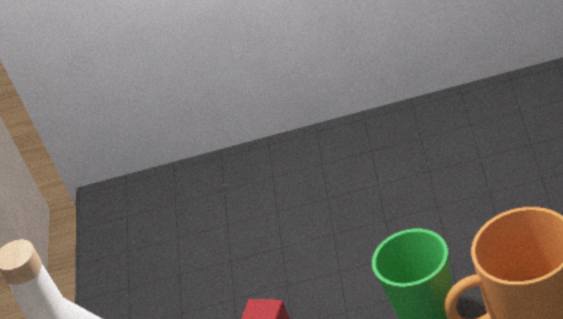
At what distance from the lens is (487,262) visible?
135.7 cm

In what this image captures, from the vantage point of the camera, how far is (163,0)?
1531 mm

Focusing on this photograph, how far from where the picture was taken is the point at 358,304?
4.719 ft

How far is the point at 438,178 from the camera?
1534 millimetres

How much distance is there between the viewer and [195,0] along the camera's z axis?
5.033 feet
